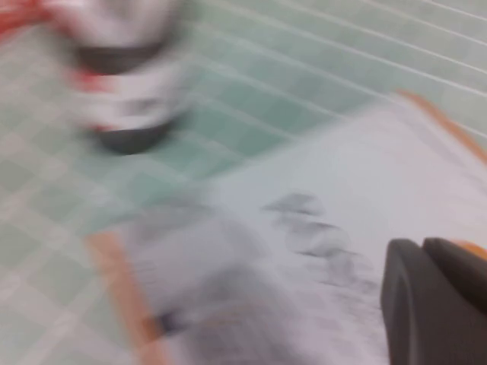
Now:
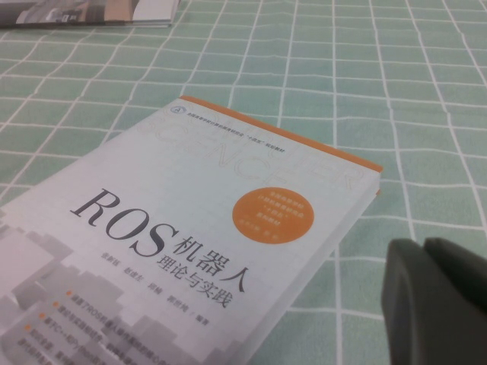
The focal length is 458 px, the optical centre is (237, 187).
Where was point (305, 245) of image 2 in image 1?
hidden
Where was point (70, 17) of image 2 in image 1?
out of view
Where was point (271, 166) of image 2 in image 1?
[450, 215]
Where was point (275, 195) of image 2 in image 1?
hidden
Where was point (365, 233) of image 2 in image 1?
out of view
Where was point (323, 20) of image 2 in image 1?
out of view
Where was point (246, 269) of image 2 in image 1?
hidden
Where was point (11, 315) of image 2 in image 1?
[185, 312]
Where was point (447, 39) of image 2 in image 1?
out of view
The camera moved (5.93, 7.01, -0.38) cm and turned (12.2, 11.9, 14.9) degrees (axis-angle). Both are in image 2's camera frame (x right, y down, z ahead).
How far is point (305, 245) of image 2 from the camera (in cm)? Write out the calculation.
Same point in image 1: hidden, so can't triangulate
Depth by eye: about 26.5 cm
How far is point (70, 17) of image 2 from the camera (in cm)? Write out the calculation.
Same point in image 1: out of view, so can't triangulate
Depth by eye: about 54.5 cm
